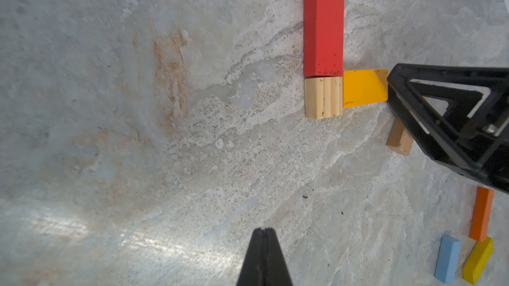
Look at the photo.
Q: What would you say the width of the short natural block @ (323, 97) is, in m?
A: 0.032
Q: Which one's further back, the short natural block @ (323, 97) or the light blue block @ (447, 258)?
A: light blue block
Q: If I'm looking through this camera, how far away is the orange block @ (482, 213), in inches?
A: 14.5
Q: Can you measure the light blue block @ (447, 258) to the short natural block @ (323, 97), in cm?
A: 35.1
